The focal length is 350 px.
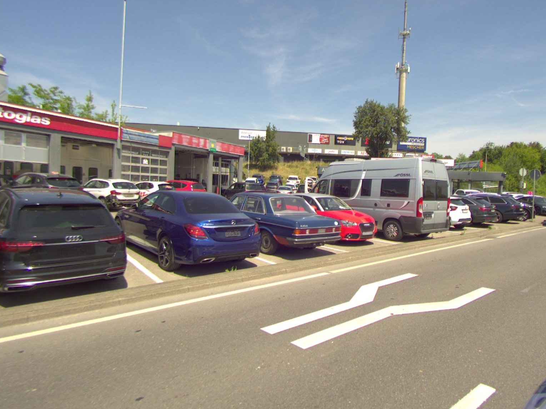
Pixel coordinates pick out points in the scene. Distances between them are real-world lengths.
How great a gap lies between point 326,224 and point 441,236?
652 centimetres

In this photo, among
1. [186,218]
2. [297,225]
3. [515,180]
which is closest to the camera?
[186,218]

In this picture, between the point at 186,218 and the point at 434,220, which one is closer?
the point at 186,218

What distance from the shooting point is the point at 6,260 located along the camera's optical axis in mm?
4515

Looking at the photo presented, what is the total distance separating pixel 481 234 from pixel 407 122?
54.7m

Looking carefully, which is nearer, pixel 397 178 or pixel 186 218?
pixel 186 218

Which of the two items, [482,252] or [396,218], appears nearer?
[482,252]

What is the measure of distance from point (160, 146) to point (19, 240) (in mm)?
21685

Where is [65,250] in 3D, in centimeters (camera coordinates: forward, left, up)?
(484, 280, -59)

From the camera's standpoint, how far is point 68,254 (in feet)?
15.9

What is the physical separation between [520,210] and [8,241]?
20.9 m

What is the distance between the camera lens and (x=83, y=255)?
5013 millimetres

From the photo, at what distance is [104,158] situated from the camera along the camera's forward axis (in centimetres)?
2777

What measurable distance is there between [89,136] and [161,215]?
16209mm

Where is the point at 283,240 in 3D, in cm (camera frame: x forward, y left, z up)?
(821, -26, -79)

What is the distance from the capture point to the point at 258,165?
69942mm

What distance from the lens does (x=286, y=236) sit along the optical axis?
26.7 feet

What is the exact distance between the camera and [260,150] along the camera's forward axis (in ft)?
220

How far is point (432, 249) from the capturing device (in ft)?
31.7

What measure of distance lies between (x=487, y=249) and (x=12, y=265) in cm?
1068

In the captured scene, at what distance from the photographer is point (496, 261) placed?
801 cm

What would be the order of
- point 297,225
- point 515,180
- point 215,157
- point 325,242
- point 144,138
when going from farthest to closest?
point 515,180, point 215,157, point 144,138, point 325,242, point 297,225

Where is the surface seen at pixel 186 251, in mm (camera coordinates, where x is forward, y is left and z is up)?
(6284, 1508, -796)
